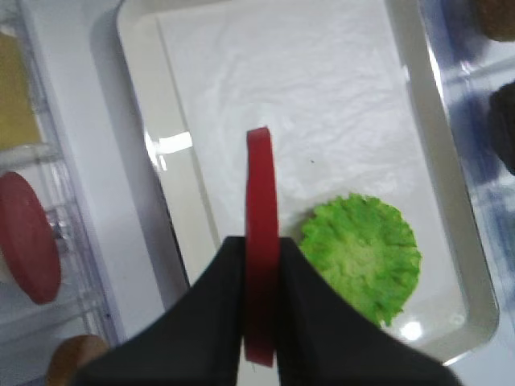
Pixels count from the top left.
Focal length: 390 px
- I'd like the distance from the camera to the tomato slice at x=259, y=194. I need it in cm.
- About 10.9 cm from the camera.
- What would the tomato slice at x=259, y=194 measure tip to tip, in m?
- It's about 0.070 m long.
